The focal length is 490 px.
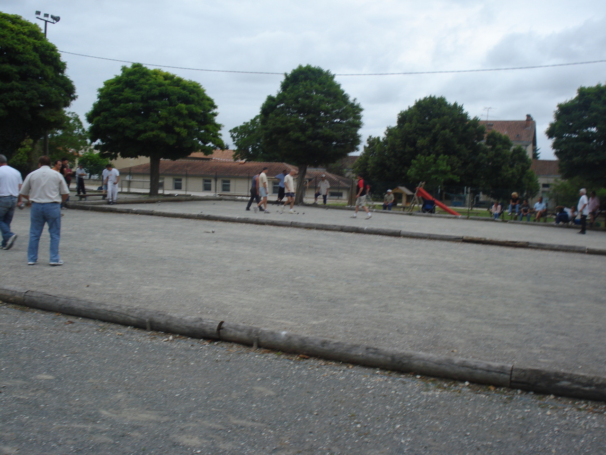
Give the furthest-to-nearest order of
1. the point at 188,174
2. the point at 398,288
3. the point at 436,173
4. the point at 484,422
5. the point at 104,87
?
the point at 188,174, the point at 436,173, the point at 104,87, the point at 398,288, the point at 484,422

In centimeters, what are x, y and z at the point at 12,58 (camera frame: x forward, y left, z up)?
(2016, 1188, 691)

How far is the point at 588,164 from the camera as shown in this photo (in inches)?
1246

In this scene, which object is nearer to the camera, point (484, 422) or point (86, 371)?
point (484, 422)

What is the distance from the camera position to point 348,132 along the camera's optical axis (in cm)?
2923

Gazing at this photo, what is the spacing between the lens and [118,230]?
39.4 ft

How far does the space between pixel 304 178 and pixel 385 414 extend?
29.2 m

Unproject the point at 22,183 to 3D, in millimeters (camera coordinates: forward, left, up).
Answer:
(8617, 4896, 764)

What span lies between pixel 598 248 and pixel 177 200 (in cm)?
1950

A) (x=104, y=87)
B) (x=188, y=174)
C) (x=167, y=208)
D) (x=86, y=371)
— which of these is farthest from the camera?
(x=188, y=174)

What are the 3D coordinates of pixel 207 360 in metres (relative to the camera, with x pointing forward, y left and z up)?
(4.11, 0.80, -1.10)

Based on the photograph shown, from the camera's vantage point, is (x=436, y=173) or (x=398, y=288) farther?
(x=436, y=173)

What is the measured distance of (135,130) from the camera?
26.2 metres

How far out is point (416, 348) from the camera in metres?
4.21

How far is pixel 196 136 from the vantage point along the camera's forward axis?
2816cm

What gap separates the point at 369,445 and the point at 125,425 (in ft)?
4.87

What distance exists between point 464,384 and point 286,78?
94.2ft

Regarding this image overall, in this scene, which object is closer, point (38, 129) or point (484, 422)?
point (484, 422)

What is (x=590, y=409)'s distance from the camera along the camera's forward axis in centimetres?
340

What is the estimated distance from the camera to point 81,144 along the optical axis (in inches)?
1705

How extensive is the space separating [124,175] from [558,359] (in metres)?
72.4

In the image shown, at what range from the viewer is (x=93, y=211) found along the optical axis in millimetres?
17516

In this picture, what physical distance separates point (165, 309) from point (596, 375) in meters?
3.92
